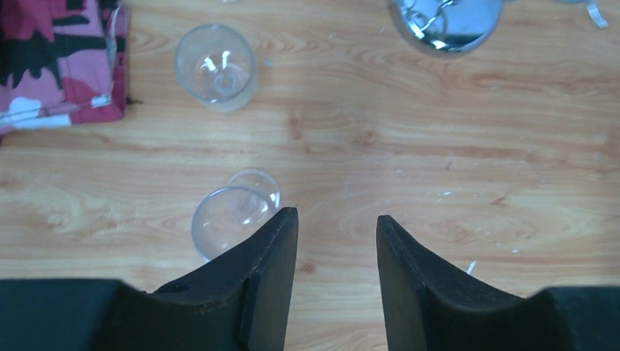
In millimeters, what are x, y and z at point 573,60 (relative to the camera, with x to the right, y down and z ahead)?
(358, -157, 485)

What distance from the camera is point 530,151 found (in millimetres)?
482

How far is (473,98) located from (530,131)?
0.093 metres

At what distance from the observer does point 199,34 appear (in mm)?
414

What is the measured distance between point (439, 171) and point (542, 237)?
0.174 metres

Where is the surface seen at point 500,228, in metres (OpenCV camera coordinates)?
(0.251, 0.070, 0.481)

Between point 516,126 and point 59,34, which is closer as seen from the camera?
point 59,34

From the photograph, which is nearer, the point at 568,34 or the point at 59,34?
the point at 59,34

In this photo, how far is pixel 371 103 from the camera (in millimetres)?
459

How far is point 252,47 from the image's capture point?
445 mm

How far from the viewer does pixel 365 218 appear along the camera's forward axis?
463mm

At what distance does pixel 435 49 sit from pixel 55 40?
1.331 feet

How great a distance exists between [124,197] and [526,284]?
51.3 centimetres

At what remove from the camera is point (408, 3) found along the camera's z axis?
438 millimetres

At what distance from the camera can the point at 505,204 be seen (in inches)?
18.94

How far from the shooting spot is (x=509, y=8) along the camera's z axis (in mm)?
473

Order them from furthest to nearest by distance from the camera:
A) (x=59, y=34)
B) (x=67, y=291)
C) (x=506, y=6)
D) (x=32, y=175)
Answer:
(x=506, y=6) > (x=32, y=175) > (x=59, y=34) > (x=67, y=291)
